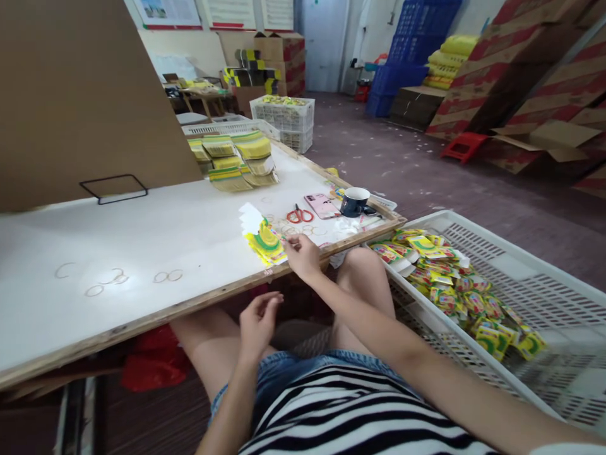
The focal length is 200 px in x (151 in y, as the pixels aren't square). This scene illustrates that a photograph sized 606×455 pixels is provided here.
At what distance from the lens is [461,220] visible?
2.403 ft

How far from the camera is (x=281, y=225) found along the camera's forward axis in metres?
0.611

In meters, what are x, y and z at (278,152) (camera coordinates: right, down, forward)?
(-0.118, -0.472, 0.976)

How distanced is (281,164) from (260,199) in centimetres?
30.7

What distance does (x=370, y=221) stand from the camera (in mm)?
624

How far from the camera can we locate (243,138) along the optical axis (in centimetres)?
64.6

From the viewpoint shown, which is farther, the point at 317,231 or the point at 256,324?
the point at 317,231

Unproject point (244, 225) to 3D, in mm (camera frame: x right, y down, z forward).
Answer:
(-135, -6, 469)

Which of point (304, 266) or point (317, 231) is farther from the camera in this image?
point (317, 231)

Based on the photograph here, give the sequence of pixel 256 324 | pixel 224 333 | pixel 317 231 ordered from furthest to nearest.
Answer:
pixel 317 231, pixel 224 333, pixel 256 324

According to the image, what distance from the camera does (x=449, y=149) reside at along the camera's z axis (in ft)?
7.687

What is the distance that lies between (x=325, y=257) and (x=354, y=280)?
101 mm

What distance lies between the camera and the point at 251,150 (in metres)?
0.602

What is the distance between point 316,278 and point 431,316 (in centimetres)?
36.4

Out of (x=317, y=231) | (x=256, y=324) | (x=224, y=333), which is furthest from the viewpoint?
(x=317, y=231)

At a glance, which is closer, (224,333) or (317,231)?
(224,333)

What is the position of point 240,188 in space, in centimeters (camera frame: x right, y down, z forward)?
(-21.4, -17.7, 69.4)

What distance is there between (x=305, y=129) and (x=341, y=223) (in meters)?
1.928

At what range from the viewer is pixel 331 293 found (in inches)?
13.66

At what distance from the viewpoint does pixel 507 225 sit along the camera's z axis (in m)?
1.609

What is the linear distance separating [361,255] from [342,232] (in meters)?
0.115

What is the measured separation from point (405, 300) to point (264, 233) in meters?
0.472

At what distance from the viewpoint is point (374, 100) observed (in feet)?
10.504
